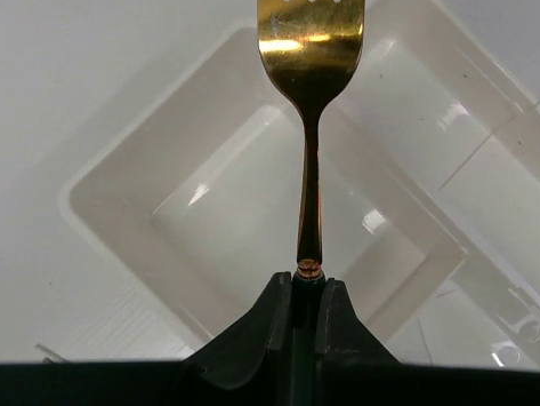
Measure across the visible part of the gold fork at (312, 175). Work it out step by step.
Real size ≈ 7.3 cm
Edges: (312, 1), (312, 278)
Size in pixels = 278 − 1 = 277 px
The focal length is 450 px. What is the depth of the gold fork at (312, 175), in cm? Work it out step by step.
Depth = focal length × real size ÷ size in pixels = 450 × 7.3 ÷ 277 = 11.9 cm
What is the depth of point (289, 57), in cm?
11.3
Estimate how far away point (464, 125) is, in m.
0.33
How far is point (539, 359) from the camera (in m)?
0.31
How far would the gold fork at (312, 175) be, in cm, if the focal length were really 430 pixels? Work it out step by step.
Depth = focal length × real size ÷ size in pixels = 430 × 7.3 ÷ 277 = 11.3 cm
